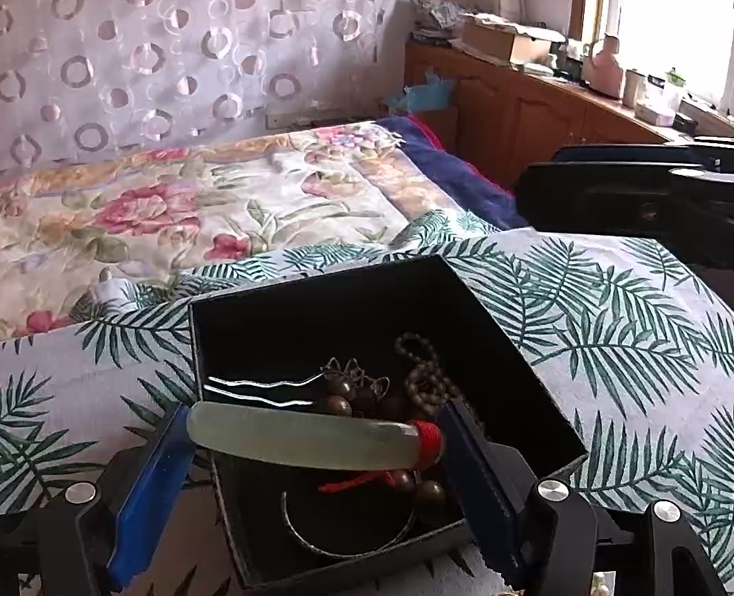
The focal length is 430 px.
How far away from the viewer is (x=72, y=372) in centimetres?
20.7

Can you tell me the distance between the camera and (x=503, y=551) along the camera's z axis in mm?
68

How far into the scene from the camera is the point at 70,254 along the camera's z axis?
0.74 meters

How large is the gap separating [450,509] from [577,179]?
136mm

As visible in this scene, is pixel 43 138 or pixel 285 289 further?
pixel 43 138

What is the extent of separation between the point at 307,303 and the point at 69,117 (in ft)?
6.32

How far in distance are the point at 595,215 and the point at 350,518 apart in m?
0.15

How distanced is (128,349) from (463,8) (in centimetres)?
218.5

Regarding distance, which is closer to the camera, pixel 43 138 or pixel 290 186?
pixel 290 186

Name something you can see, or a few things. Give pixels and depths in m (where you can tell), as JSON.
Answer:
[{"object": "silver bangle", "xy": [346, 540]}, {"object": "floral bedspread", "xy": [180, 215], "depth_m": 0.882}, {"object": "wooden cabinet", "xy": [526, 104], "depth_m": 1.431}, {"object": "pale green jade bangle", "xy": [312, 436]}, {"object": "open black jewelry box", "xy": [519, 381], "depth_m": 0.170}, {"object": "palm-leaf cloth", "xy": [665, 353], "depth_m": 0.255}]

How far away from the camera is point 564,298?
0.29 metres

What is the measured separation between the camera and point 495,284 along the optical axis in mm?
298

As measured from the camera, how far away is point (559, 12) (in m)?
1.49

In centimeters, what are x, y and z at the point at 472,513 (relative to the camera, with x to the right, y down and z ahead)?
(2.4, 4.7, 8.4)

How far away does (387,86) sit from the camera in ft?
6.64

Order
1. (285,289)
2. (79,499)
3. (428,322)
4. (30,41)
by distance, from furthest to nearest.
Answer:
1. (30,41)
2. (428,322)
3. (285,289)
4. (79,499)

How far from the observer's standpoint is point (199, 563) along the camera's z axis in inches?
5.62

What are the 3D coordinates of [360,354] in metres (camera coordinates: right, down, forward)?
(-0.003, 0.030, 0.225)
